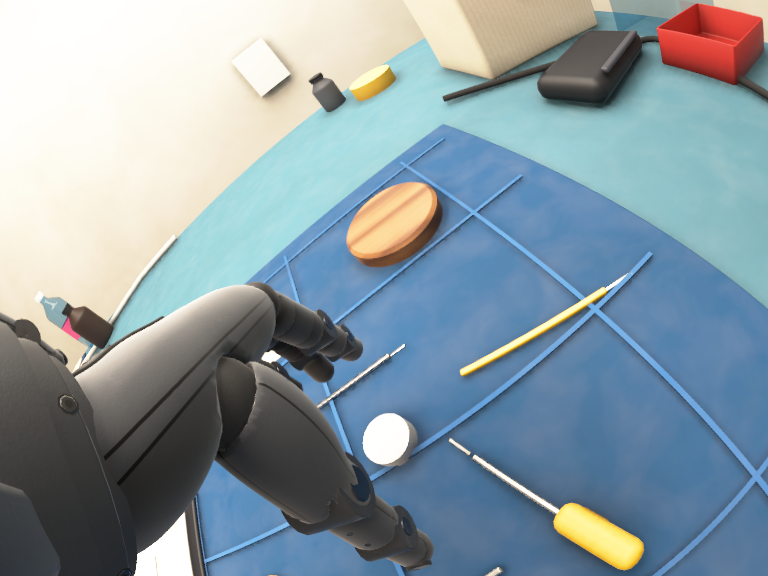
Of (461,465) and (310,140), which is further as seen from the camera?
(310,140)

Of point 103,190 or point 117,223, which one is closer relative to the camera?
point 103,190

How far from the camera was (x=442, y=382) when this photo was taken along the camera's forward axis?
27.1cm

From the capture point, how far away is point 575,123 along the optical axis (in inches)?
14.64

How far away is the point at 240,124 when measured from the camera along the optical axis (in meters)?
1.303

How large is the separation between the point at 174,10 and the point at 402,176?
1307mm

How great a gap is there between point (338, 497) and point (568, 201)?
1.049ft

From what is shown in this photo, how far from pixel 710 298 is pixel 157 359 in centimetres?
30.6

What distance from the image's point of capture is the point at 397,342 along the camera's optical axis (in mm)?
319

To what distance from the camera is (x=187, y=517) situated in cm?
30.8

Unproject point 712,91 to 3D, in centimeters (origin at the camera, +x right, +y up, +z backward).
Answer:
(42.2, 25.3, -27.1)

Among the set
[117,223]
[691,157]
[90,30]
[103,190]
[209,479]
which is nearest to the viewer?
[691,157]

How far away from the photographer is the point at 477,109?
50.8cm

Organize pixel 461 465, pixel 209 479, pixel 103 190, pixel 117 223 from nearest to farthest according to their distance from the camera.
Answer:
pixel 461 465 → pixel 209 479 → pixel 103 190 → pixel 117 223

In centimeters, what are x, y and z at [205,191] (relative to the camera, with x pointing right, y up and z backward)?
(-78.3, 42.3, -140.1)

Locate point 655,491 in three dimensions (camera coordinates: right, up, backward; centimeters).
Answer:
(16.0, -12.0, -14.4)

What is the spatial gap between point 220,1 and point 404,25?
0.789 m

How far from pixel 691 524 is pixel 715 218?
243 millimetres

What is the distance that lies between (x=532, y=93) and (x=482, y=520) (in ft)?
1.789

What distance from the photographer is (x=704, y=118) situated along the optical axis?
0.263 metres

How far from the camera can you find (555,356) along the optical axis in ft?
0.766

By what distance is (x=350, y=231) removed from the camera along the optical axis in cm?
42.8

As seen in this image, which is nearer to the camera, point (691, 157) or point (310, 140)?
point (691, 157)
